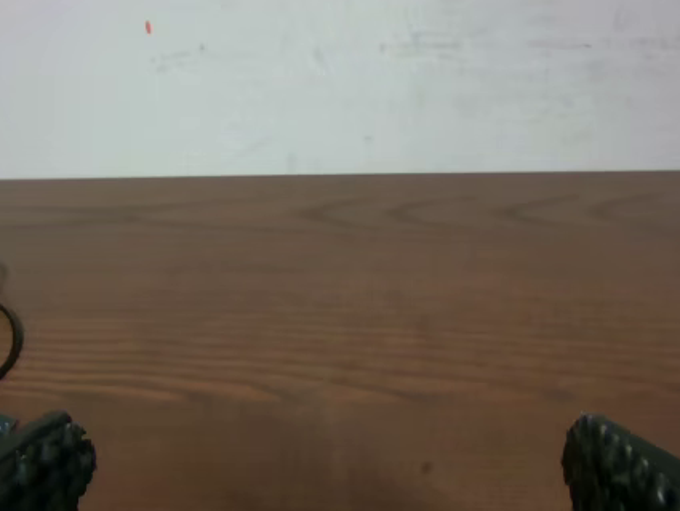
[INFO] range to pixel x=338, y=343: 36 cm.
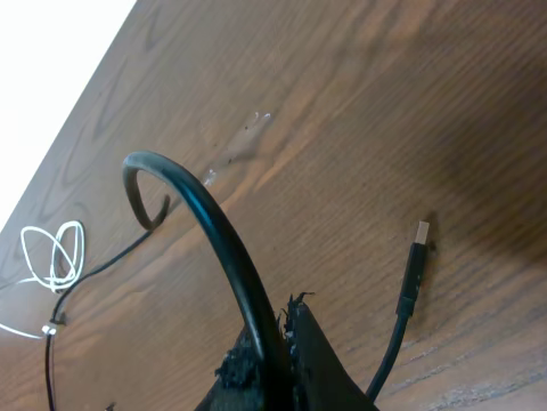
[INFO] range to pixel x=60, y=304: 46 cm.
